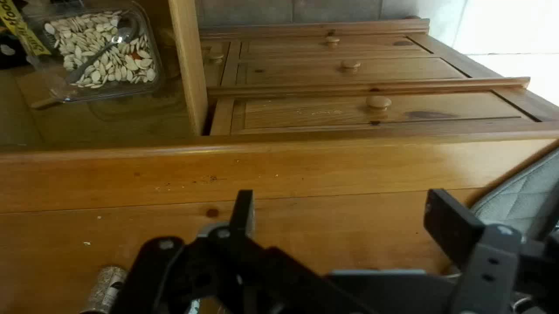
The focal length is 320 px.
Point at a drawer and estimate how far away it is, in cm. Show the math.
Position in the image: (290, 114)
Opposite edges: (230, 116), (513, 106)
Apparent size = √((513 - 230)² + (116 - 106)²) = 283 px
Real size ≈ 52.1 cm
Distance = focal length · real size / apparent size = 320 · 52.1 / 283 = 58.9 cm
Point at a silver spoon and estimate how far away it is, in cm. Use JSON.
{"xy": [127, 26], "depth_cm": 48.5}
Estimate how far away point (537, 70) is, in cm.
133.4
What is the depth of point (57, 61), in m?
0.521
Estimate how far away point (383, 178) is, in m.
0.435
